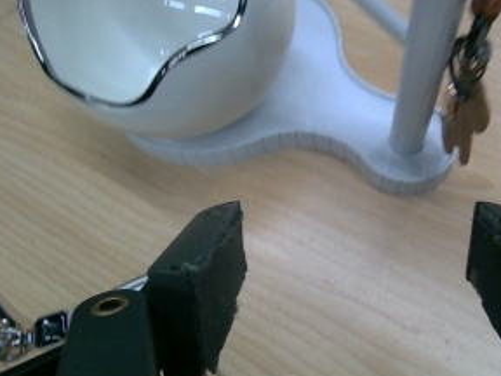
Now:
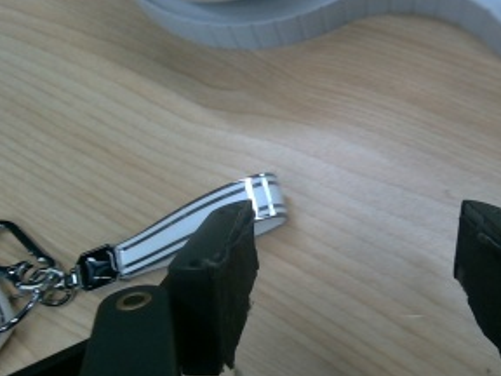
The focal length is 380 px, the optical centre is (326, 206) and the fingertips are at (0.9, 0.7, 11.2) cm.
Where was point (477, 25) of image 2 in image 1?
[356, 162]
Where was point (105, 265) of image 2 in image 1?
[57, 327]
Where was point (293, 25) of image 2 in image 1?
[226, 153]
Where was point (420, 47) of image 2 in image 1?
[317, 174]
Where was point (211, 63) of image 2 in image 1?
[166, 174]
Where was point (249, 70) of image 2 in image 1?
[193, 181]
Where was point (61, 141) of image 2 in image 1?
[39, 225]
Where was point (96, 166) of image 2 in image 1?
[63, 246]
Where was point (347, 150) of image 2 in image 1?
[258, 247]
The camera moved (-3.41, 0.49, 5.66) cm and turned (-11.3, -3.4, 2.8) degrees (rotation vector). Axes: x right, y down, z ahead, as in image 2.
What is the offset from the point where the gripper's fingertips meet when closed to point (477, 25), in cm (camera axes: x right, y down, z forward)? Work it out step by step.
Match in image 1: (356, 162)
Lens distortion: small
Without the rotation = (356, 162) rotated by (11.3, 3.4, -2.8) degrees = (377, 81)
Disparity in x = 377 - 477 = -100 px
Pixels from centre = 377 - 326 = 51 px
Depth = (focal length * move right - pixels from centre * move ahead) / disparity = (380 * (-3.41) - 51 * 5.66) / (-100) = (-1295.8 - 288.66) / (-100) = -1584.46 / (-100) = 15.8 cm
Right of the camera = (x - centre x) * depth / focal length = (477 - 326) * 15.8 / 380 = 6.3 cm
Down from the camera = (y - centre y) * depth / focal length = (25 - 206) * 15.8 / 380 = -7.5 cm
From the fingertips = (right, down, depth) - fingertips = (6.3, -7.5, 15.8) - (0.9, 0.7, 11.2) = (5.4, -8.2, 4.6) cm
Between the fingers? no
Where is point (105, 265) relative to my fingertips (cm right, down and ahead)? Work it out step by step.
Match in image 1: (57, 327)
Lens distortion: small
Without the rotation = (57, 327) rotated by (11.3, 3.4, -2.8) degrees = (104, 257)
Disparity in y = 257 - 265 = -8 px, too small to triangulate
Depth by eye: about 14.8 cm
Right of the camera = (x - centre x) * depth / focal length = (105 - 326) * 14.8 / 380 = -8.6 cm
Down from the camera = (y - centre y) * depth / focal length = (265 - 206) * 14.8 / 380 = 2.3 cm
From the fingertips = (right, down, depth) - fingertips = (-8.6, 2.3, 14.8) - (0.9, 0.7, 11.2) = (-9.5, 1.6, 3.6) cm
Between the fingers? no
